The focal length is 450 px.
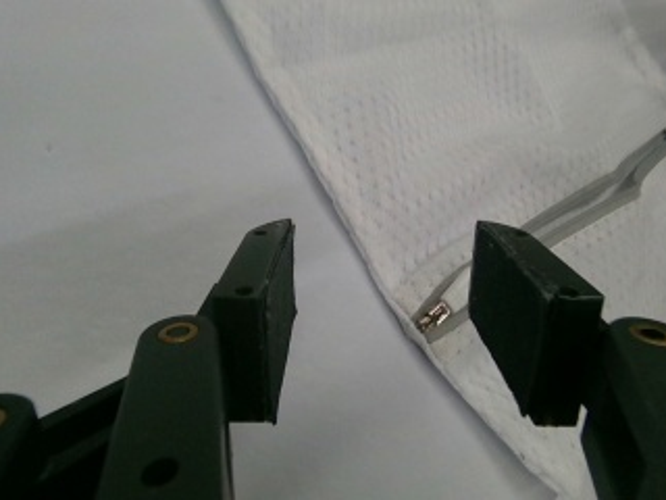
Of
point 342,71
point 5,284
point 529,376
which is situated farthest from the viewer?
point 342,71

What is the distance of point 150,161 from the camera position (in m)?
0.15

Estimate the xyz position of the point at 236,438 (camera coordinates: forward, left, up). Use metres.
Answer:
(0.130, 0.028, -0.054)

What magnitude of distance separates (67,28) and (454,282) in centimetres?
16.3

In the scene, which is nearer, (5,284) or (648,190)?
(5,284)

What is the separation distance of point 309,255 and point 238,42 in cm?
8.8

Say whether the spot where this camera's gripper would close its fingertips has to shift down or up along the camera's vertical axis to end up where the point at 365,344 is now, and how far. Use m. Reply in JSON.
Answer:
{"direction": "down", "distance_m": 0.031}

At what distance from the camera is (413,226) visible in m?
0.18

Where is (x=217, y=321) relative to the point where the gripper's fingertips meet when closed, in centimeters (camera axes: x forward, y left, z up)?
(-3.5, 3.1, -1.0)

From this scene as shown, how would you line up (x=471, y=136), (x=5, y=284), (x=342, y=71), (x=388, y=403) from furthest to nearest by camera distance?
(x=471, y=136) > (x=342, y=71) > (x=388, y=403) > (x=5, y=284)

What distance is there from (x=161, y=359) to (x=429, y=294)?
4.75 inches

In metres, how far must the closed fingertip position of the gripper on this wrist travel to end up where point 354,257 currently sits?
0.05

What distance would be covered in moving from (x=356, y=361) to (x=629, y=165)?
0.681ft

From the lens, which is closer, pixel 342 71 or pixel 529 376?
pixel 529 376

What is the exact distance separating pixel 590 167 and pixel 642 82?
114 mm

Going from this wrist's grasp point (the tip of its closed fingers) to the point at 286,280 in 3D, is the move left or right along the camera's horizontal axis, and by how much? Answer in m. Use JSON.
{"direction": "left", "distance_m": 0.022}

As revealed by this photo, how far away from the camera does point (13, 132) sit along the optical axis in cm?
13.3

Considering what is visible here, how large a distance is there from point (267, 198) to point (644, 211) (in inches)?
8.16

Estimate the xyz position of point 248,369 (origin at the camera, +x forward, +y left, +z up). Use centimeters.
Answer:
(7.8, 1.4, -2.1)

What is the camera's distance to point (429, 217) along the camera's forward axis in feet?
0.60

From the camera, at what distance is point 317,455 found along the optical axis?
13.8 cm

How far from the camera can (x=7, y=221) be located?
0.409ft

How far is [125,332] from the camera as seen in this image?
0.13 metres

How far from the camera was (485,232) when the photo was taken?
0.10 meters

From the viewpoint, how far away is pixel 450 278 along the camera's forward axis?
0.579 feet

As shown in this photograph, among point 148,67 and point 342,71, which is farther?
point 342,71

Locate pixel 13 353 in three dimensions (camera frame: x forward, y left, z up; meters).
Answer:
(0.116, 0.082, -0.026)
